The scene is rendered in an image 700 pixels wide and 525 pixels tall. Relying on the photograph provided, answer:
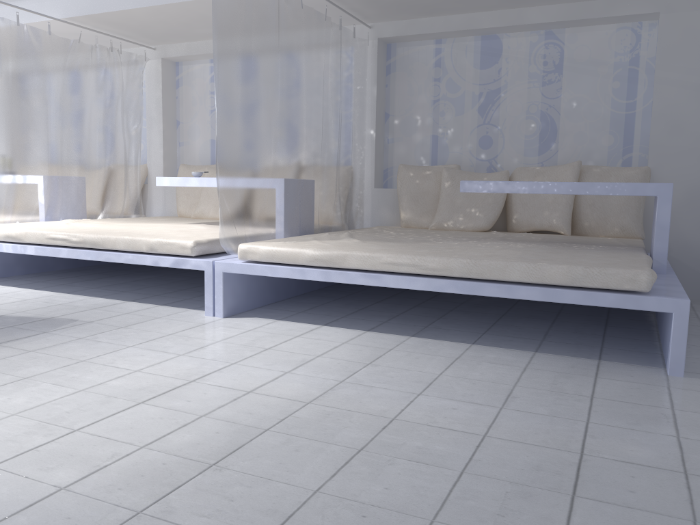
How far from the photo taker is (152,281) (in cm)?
439

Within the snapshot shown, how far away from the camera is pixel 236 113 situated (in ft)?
10.8

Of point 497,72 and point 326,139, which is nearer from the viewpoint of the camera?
point 326,139

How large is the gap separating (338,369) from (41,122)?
362 cm

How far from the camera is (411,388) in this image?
2126mm

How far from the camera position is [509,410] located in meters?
1.93

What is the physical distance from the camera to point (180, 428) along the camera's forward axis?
5.70 feet

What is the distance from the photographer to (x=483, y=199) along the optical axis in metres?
4.38

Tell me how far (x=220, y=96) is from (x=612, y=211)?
2655mm

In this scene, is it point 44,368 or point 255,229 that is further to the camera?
point 255,229

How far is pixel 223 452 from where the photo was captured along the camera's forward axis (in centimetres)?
158

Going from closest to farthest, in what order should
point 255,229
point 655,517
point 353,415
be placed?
point 655,517 < point 353,415 < point 255,229

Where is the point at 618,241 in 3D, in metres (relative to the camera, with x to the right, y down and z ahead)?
(1.63, -0.13, 3.68)

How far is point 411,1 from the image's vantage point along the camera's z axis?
4225 millimetres

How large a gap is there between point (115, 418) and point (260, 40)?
7.98 feet

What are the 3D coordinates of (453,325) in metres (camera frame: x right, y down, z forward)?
(0.54, 0.32, 3.15)

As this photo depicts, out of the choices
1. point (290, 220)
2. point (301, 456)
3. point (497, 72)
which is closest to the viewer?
point (301, 456)

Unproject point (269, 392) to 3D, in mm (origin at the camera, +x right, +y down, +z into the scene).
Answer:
(-272, 441, 2053)

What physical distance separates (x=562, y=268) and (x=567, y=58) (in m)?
2.57

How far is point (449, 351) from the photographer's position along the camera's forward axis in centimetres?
263

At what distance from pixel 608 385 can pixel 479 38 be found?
10.8 feet

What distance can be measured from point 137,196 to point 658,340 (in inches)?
179
